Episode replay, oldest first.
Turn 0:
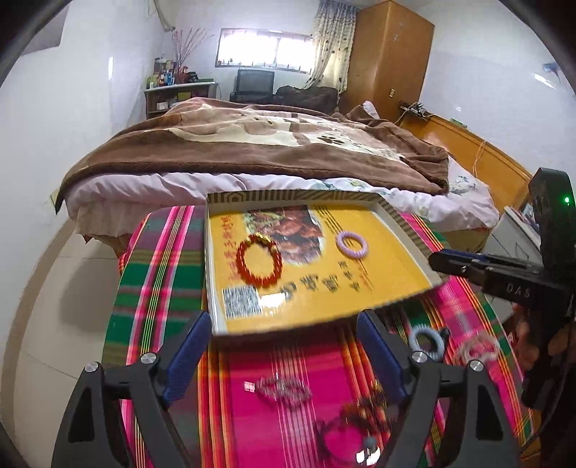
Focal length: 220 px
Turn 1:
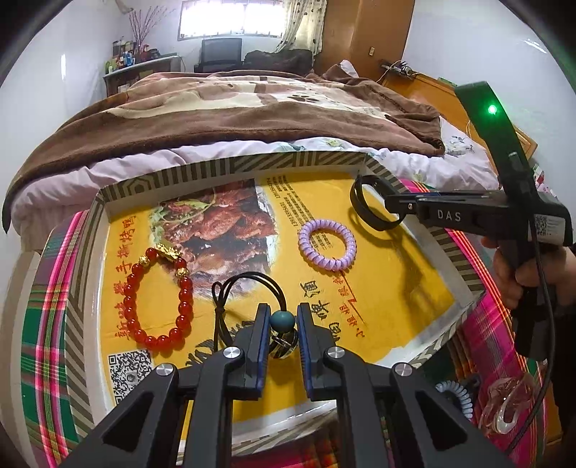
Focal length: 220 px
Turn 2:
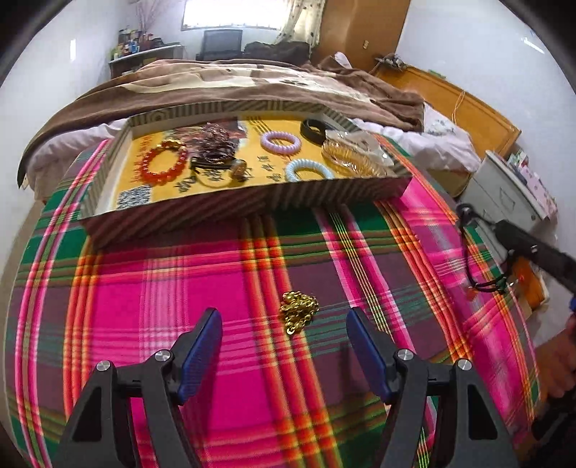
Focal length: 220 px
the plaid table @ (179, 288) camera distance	5.2 in
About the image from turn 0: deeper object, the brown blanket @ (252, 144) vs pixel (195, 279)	The brown blanket @ (252, 144)
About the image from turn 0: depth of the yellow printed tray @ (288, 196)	14.4 in
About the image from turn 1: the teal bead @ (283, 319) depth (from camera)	4.4 in
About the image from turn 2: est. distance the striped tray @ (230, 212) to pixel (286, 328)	3.7 in
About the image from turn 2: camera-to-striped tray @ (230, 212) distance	6.5 in
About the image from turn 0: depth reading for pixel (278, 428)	5.7 in
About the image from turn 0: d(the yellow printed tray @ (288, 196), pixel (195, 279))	8.2 in
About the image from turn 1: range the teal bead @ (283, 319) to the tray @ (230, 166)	6.8 in
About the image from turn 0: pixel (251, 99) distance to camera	79.9 in
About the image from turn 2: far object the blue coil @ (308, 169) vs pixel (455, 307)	The blue coil @ (308, 169)
